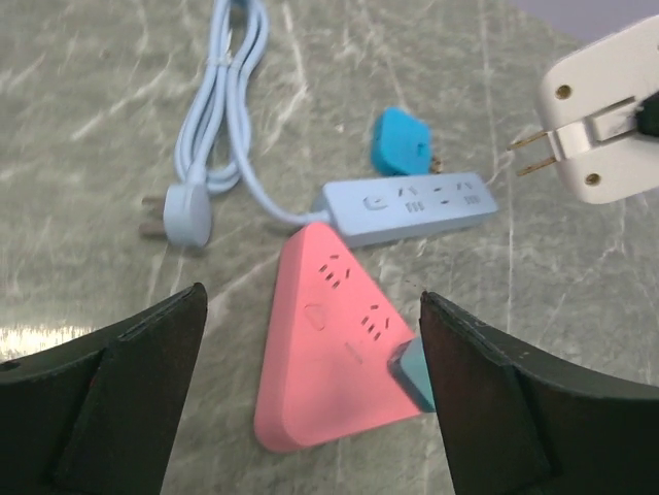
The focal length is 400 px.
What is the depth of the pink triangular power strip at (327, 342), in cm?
23.5
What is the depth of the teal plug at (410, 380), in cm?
24.3
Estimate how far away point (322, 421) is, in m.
0.21
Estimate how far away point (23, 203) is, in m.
0.21
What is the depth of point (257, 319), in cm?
25.6
